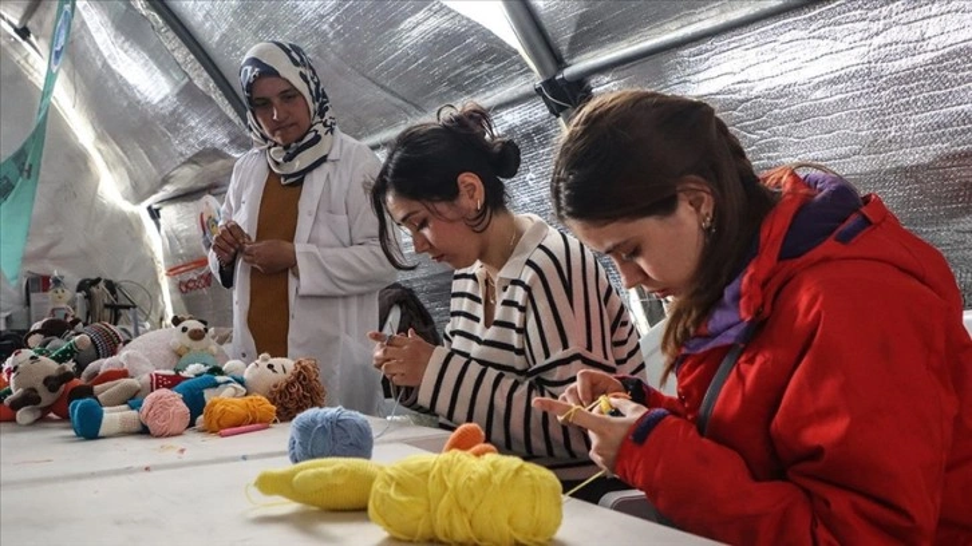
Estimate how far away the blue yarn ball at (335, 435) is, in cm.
105.2
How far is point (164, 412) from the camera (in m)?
1.465
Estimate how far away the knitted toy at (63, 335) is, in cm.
222.9
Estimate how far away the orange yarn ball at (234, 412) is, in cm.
147.6
